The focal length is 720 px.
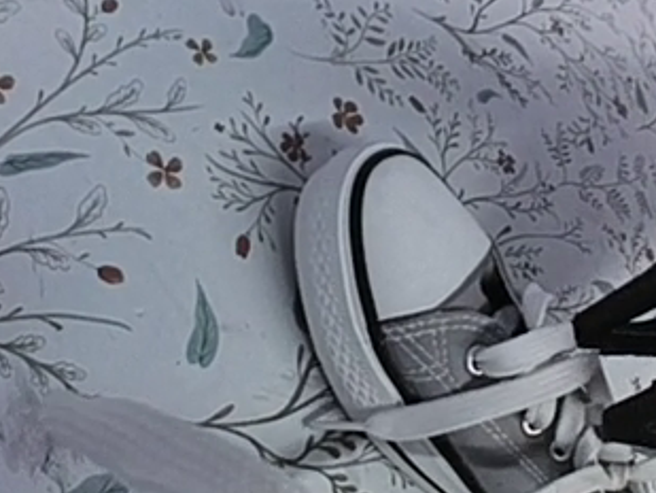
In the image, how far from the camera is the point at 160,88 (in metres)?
0.239

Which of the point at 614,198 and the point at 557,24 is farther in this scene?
the point at 557,24

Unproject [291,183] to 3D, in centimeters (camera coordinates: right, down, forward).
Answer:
(-1.3, -2.3, 26.2)

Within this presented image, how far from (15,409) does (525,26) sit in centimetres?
37.4

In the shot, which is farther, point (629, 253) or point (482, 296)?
point (629, 253)

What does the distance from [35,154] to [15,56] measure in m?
0.034

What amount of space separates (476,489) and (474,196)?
5.70 inches

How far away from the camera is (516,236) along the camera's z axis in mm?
340

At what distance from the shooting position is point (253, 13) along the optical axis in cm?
28.0

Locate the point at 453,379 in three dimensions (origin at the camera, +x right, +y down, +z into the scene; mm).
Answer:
(38, 41, 218)

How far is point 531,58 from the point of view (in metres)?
0.419

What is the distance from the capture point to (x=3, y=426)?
17.1 centimetres

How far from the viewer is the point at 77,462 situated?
0.593 feet

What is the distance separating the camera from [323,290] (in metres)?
0.223

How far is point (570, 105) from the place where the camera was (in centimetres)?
42.7

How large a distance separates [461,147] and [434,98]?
27mm

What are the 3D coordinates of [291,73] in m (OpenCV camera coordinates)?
(-0.014, -0.069, 0.282)

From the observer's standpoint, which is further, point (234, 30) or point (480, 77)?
point (480, 77)

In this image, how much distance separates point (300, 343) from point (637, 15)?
1.686ft

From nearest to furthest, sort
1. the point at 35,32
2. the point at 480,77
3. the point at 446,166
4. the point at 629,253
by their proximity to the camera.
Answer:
the point at 35,32
the point at 446,166
the point at 480,77
the point at 629,253

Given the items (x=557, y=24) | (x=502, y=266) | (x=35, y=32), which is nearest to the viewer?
(x=35, y=32)

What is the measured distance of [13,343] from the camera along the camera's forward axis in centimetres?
18.1

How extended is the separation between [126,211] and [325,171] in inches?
2.55
